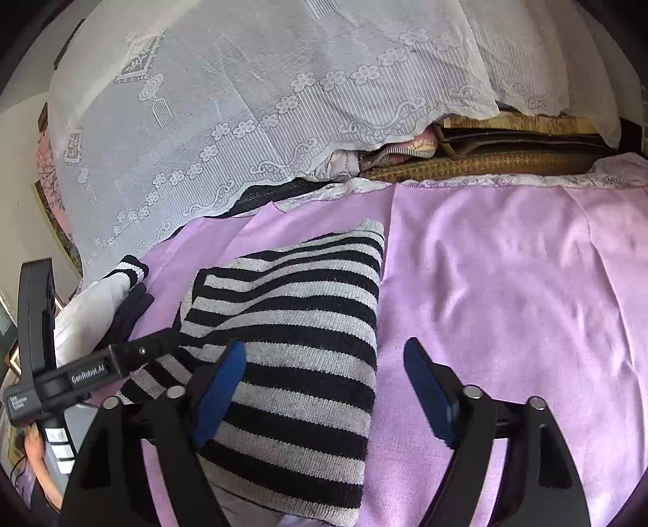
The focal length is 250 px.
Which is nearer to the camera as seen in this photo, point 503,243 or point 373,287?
point 373,287

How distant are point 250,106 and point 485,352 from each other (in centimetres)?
57.6

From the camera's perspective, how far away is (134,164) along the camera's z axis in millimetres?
501

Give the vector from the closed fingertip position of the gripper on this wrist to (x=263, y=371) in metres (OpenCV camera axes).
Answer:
(-0.038, 0.020, 0.010)

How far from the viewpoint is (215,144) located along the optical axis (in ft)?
1.59

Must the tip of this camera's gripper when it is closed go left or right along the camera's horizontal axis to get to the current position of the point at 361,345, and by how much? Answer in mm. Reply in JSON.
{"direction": "right", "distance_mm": 20}

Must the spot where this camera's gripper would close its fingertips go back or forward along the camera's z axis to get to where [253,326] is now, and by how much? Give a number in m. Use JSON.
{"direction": "forward", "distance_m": 0.039}

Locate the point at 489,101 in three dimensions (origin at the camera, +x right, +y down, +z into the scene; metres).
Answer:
(0.281, -0.299, 0.276)

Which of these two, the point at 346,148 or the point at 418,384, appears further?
the point at 346,148

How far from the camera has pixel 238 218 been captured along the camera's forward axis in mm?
503

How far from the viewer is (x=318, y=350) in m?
0.14

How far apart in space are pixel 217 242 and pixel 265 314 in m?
0.34

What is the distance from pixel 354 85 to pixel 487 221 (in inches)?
13.11

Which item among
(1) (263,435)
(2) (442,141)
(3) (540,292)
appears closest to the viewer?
(1) (263,435)

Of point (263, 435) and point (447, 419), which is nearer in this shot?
point (447, 419)

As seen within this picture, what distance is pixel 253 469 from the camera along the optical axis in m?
0.10

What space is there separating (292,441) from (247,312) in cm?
10.9

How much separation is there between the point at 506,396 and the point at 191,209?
2.318 feet

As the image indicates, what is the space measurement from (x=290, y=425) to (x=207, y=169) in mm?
594

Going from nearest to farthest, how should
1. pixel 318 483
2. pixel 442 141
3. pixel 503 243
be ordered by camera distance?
1. pixel 318 483
2. pixel 503 243
3. pixel 442 141

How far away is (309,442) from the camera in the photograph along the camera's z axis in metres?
0.11

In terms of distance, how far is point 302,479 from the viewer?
9.1cm

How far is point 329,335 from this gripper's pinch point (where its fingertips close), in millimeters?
18

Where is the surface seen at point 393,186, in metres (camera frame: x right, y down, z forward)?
(0.096, -0.130, 0.333)

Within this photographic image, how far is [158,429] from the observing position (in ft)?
0.16

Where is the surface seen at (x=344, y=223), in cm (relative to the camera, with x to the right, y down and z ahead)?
(2.4, -7.1, 32.8)

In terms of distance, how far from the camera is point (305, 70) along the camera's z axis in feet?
1.17
